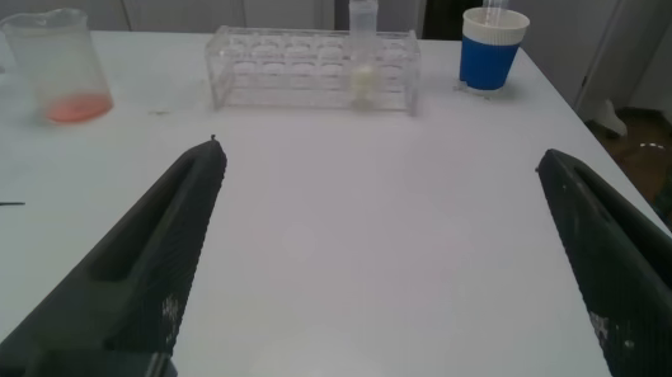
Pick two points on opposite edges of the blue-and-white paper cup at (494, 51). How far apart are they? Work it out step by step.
True span ≈ 6.3 cm
Edge pixels: (462, 48), (515, 53)
Apparent span = √((515 − 462)² + (53 − 48)²) = 53 px
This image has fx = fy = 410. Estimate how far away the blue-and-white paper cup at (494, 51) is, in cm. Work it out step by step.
Depth = focal length × true span ÷ apparent span = 410 × 6.3 ÷ 53 = 48.7 cm
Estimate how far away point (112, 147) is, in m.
0.425
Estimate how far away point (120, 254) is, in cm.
8.2
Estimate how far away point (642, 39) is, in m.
1.588
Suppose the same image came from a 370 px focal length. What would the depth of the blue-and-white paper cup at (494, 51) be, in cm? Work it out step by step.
Depth = focal length × true span ÷ apparent span = 370 × 6.3 ÷ 53 = 44.0 cm
